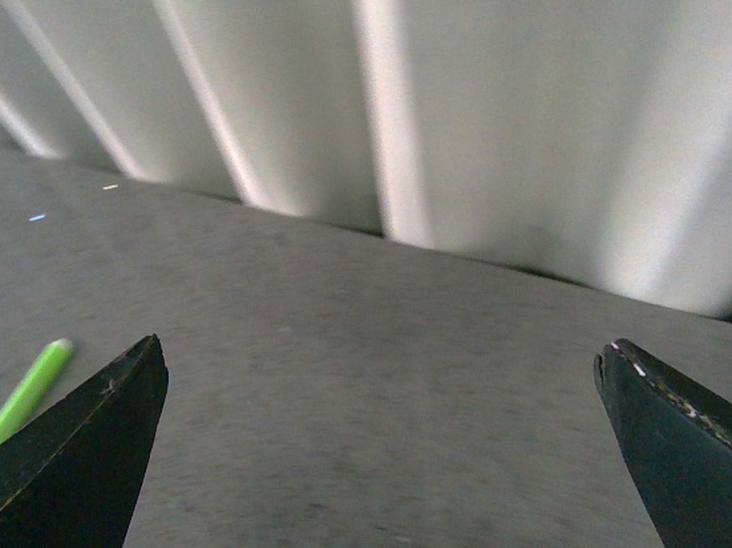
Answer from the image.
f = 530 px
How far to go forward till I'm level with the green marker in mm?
225 millimetres
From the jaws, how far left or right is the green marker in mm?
218 millimetres to the left
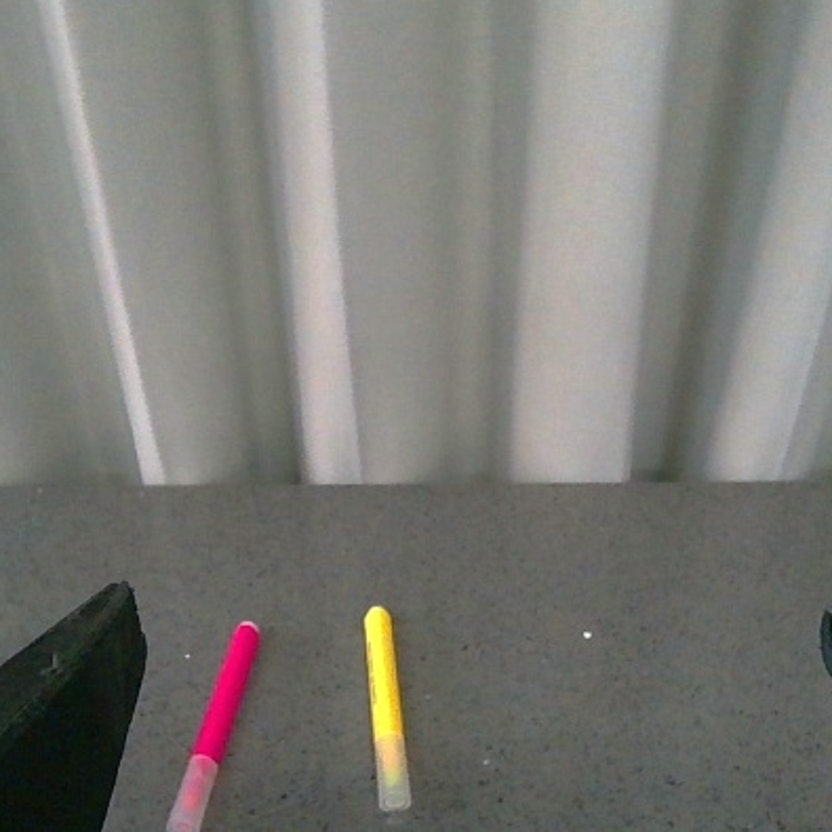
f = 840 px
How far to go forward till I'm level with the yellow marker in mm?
236 millimetres
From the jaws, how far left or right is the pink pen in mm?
108 millimetres to the left
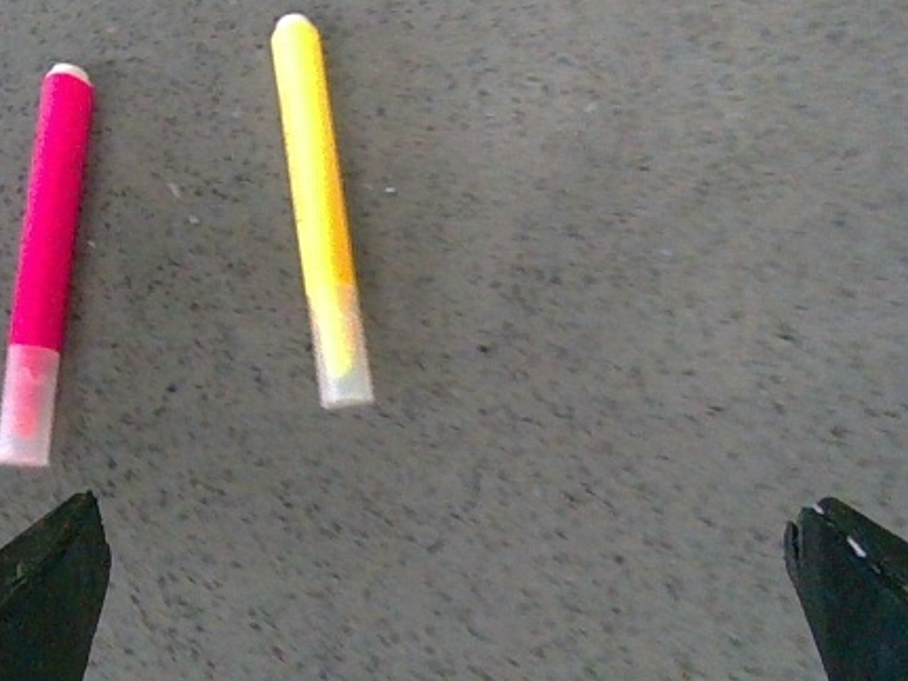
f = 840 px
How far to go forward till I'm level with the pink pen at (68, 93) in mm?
202 millimetres
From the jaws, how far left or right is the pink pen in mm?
107 millimetres to the left
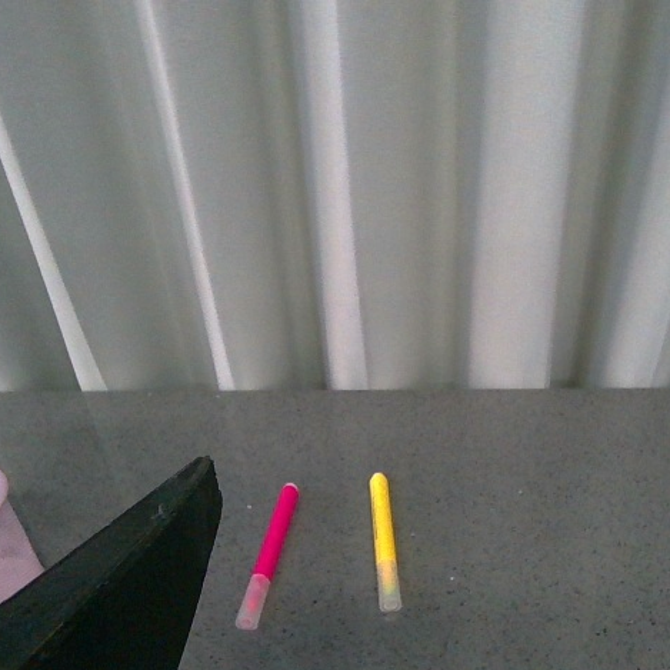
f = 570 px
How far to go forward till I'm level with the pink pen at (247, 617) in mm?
173 millimetres
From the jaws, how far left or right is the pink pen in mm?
113 millimetres to the left
